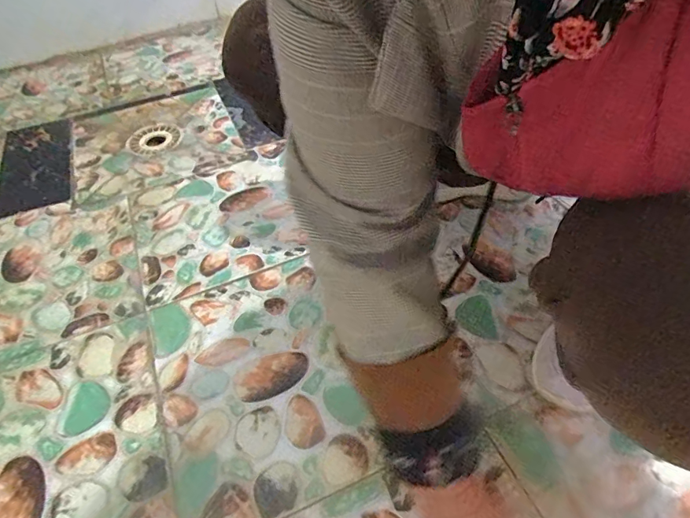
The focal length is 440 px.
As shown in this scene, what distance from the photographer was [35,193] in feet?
2.420

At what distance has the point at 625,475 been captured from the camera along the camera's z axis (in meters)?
0.414

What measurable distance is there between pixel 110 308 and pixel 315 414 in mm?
314

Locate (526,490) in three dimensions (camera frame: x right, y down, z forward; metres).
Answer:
(0.168, 0.215, 0.411)

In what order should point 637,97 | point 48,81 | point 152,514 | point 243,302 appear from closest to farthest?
point 637,97
point 152,514
point 243,302
point 48,81

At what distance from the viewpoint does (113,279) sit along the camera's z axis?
61.4cm

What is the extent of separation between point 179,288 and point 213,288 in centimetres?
4.8

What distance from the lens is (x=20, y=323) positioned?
0.559 m

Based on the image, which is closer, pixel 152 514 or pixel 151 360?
pixel 152 514

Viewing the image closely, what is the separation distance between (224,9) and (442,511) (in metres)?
1.247

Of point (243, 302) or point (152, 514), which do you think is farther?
point (243, 302)

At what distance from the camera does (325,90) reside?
218mm

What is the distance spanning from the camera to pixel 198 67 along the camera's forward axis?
1033 millimetres

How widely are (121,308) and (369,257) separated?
0.430 metres

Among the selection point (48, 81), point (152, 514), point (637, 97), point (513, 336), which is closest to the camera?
point (637, 97)

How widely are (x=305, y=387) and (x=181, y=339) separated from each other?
0.170 meters

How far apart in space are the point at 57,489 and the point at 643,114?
0.543 m

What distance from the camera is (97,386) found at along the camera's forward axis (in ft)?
1.638

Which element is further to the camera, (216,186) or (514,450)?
(216,186)

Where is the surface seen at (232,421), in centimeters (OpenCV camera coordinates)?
(-11.9, 17.1, 46.7)

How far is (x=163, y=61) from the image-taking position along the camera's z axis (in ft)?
3.493

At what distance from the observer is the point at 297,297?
1.876 feet

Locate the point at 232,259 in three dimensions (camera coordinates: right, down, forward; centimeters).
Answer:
(-15.9, 0.1, 62.6)
